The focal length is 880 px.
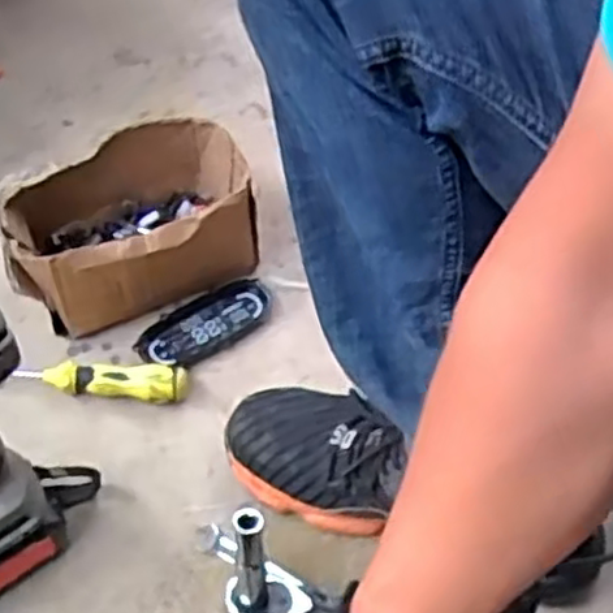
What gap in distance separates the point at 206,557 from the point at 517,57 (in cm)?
41.4

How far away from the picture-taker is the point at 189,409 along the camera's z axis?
728mm

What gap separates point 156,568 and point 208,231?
282 millimetres

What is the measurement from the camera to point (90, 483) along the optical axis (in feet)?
2.209

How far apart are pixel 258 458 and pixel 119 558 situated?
5.08 inches

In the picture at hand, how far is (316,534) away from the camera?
2.148 feet

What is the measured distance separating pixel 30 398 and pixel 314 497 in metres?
0.256

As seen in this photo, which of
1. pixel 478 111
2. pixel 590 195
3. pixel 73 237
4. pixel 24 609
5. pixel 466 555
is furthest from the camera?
pixel 73 237

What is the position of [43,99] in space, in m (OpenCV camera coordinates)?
(-0.304, -0.240, 1.001)

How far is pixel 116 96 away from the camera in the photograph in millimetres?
1012

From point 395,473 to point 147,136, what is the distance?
39.8cm

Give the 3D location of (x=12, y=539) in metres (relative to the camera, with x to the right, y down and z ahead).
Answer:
(-0.199, 0.158, 0.579)

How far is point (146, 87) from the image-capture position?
103.8 centimetres

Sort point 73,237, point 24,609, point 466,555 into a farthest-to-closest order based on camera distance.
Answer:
point 73,237, point 24,609, point 466,555

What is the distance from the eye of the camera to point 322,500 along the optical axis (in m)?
0.630

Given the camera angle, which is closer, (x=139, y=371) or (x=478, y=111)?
(x=478, y=111)

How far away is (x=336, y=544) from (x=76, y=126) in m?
0.569

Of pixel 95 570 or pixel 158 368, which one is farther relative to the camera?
pixel 158 368

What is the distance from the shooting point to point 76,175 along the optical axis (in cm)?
79.8

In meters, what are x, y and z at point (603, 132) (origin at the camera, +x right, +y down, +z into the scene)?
(0.090, -0.054, 0.286)

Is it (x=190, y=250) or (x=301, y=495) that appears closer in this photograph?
(x=301, y=495)

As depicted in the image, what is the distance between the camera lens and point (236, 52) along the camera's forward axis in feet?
3.462

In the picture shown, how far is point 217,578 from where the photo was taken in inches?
24.90
